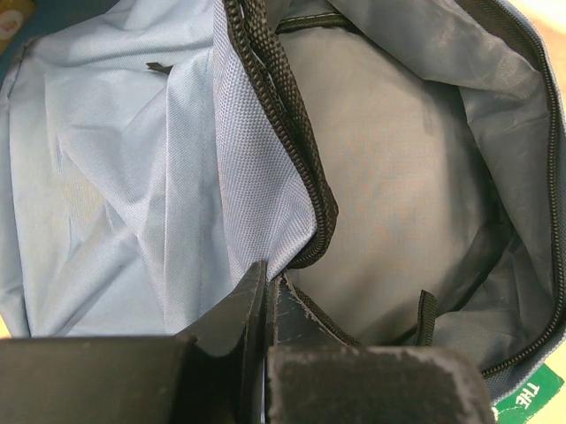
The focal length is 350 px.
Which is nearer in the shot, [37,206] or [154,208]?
[154,208]

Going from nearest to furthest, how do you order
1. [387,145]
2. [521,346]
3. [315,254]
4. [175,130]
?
[315,254], [521,346], [175,130], [387,145]

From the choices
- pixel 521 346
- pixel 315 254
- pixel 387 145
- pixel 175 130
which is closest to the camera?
pixel 315 254

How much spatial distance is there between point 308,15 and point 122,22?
0.497 feet

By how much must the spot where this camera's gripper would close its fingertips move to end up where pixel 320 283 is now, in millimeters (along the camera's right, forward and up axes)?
(31, 95, -24)

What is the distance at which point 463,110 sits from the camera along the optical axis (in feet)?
0.824

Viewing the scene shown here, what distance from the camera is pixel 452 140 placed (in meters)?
0.248

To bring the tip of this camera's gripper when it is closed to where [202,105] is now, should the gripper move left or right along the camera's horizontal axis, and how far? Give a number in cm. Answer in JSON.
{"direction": "left", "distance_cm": 5.0}

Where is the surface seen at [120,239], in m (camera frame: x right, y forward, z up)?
(-0.118, 0.241, -0.018)

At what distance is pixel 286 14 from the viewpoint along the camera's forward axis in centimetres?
26.6

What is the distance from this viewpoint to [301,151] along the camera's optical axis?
0.126 meters

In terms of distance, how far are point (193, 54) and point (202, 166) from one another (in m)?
0.096

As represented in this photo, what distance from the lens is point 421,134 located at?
24.9 cm

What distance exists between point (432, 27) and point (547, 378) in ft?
0.839

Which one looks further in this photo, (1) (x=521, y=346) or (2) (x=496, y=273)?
(2) (x=496, y=273)

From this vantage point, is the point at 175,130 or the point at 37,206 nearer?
the point at 175,130

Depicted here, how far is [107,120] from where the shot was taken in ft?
0.834

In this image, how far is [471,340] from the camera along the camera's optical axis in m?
0.208

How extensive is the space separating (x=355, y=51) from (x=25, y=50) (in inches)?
10.80

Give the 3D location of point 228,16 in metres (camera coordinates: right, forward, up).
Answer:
(-0.019, 0.106, 0.061)

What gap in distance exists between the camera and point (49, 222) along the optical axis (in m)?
0.258

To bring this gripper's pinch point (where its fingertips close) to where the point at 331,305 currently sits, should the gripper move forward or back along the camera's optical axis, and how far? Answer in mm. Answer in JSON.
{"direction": "forward", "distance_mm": 96}

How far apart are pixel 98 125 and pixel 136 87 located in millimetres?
40

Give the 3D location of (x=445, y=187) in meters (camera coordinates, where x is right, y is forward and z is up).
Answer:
(0.111, 0.243, 0.019)

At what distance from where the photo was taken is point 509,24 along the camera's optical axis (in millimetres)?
182

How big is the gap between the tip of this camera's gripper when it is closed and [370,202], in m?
0.120

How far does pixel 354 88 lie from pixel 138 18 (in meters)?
0.181
